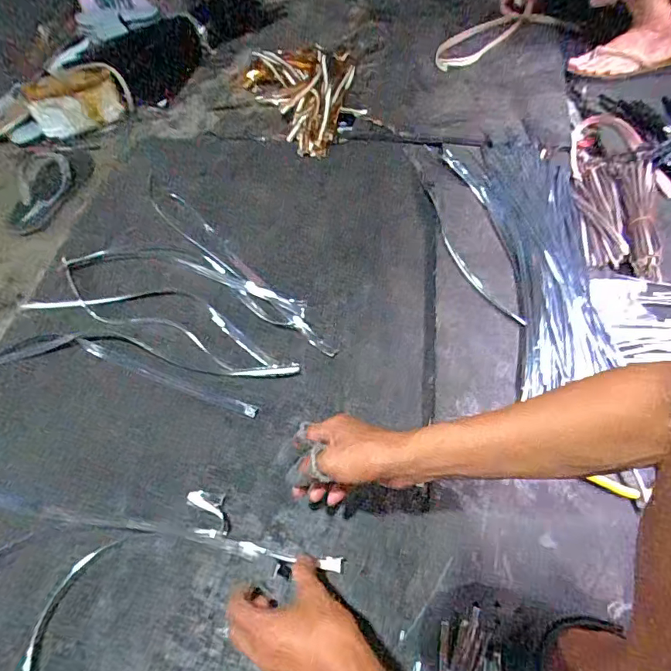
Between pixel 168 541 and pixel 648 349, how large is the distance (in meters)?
0.703

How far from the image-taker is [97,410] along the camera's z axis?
2.169ft

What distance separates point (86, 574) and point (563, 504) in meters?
0.575

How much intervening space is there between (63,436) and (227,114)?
81.1cm

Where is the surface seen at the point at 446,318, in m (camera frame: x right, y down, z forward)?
(0.169, -0.025, 0.713)

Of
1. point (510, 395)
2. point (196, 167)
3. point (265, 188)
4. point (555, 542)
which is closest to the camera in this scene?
point (555, 542)

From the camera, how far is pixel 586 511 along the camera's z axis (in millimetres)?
578

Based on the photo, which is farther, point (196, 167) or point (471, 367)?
point (196, 167)

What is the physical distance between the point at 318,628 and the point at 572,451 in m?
0.259

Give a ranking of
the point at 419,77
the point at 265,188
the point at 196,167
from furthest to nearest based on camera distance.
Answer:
the point at 419,77 > the point at 196,167 > the point at 265,188

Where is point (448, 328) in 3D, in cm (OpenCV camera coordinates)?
(17.0, -1.0, 70.5)

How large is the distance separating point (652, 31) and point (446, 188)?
24.54 inches

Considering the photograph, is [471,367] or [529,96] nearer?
[471,367]

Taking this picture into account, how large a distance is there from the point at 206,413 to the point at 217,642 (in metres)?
0.273

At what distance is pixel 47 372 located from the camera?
0.687 m

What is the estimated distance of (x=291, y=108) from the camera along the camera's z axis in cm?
103.9

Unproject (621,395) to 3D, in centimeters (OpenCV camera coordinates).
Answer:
(22.7, 4.8, 37.2)

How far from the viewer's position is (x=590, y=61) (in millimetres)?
1030

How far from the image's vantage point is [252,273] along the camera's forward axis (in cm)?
77.1

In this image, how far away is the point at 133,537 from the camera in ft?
1.840

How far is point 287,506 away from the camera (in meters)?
0.576

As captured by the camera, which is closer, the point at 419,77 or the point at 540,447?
the point at 540,447

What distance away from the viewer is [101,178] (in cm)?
98.6
